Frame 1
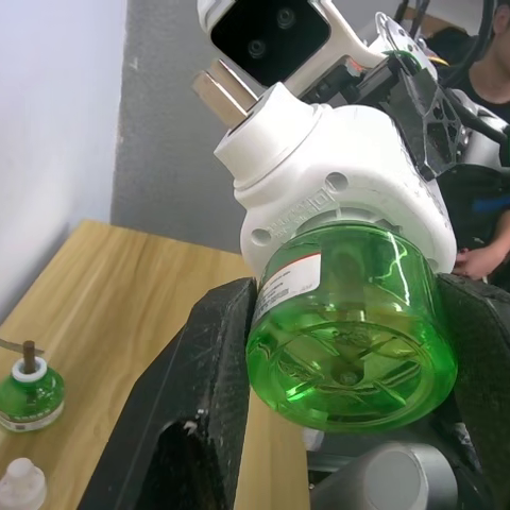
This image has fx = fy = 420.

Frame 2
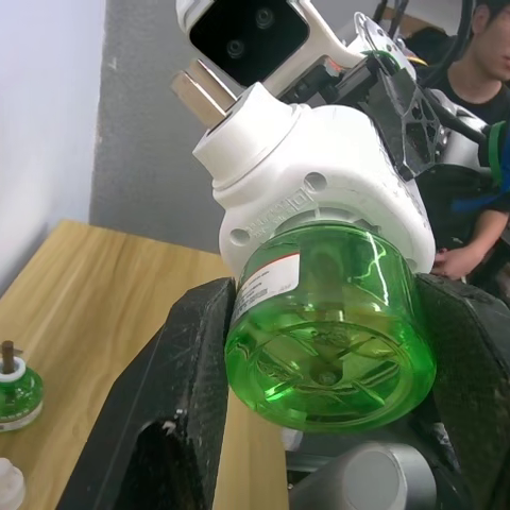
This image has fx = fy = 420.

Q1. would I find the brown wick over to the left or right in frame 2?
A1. Left.

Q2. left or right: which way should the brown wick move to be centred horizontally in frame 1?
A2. Right.

